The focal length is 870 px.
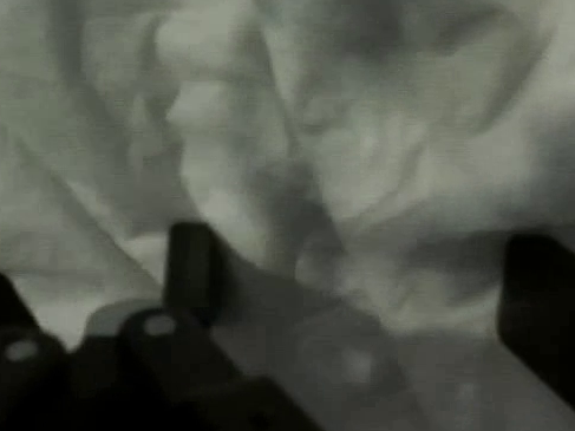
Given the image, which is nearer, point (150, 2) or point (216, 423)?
point (216, 423)

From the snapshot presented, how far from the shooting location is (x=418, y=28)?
148mm

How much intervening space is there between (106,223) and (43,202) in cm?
1.2

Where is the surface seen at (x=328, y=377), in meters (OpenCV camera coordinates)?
(0.008, 0.031, 0.169)

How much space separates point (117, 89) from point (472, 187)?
0.064m

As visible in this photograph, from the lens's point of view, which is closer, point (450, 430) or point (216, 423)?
point (216, 423)

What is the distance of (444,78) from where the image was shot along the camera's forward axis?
15.2 centimetres

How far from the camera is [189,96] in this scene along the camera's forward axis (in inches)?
5.99

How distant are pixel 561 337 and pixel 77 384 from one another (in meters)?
0.079

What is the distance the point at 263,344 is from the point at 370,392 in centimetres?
2.3

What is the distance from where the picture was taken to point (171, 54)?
15.0 centimetres

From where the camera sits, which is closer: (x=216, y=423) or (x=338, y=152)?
(x=216, y=423)

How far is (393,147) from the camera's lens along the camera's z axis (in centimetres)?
15.4

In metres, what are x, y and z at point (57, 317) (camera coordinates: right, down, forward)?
(-0.044, 0.019, 0.162)

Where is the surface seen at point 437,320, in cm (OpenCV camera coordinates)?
(2.7, 1.9, 16.6)

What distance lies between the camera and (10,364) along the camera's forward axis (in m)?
0.109

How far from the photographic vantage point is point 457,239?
159mm

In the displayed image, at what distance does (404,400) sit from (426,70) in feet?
0.210

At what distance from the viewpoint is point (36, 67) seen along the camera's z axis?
0.145 m

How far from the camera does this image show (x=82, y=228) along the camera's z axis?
15.6 centimetres

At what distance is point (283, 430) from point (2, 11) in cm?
8.7
